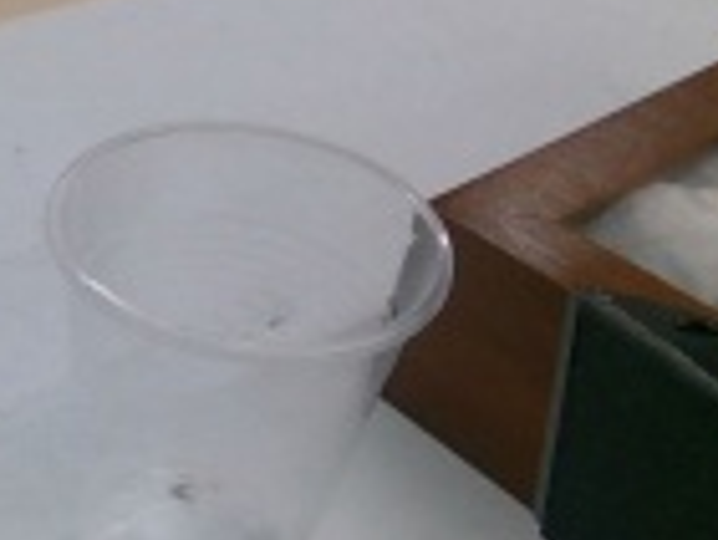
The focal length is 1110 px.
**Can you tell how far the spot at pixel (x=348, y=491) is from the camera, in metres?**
0.279

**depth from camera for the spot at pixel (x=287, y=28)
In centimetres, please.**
49.4

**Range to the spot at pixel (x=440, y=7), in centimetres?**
54.1

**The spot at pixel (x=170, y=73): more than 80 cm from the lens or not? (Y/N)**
N

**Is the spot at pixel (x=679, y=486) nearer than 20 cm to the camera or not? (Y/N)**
Y

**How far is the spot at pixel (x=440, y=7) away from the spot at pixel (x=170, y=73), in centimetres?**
15.4

